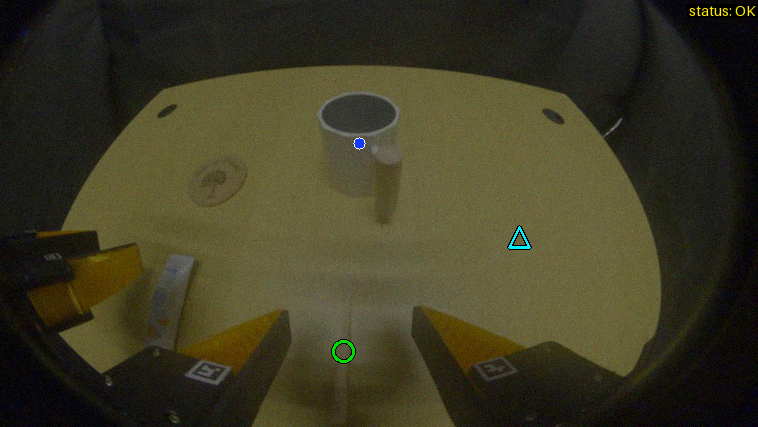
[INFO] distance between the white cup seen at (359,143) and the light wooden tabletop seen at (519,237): 218 mm
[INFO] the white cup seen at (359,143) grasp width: 67 mm
